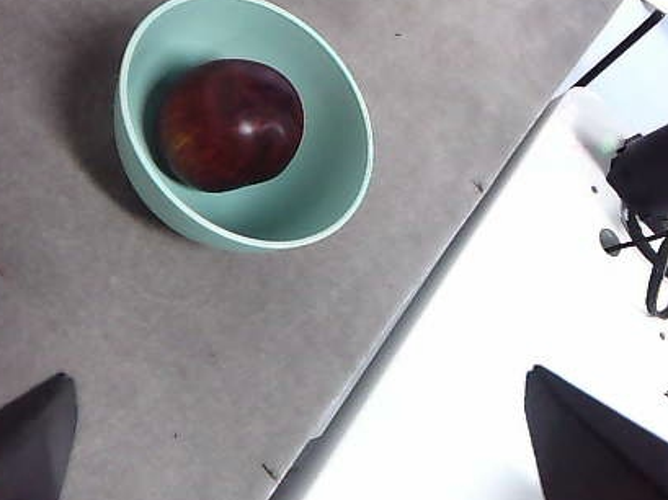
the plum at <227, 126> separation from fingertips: 20.2cm.
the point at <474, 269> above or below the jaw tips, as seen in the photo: Above.
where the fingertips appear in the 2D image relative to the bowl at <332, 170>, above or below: Below.
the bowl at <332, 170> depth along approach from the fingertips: 23.8cm.
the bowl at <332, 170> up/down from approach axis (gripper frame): Down: 3.6cm.
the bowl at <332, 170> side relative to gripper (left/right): Right.
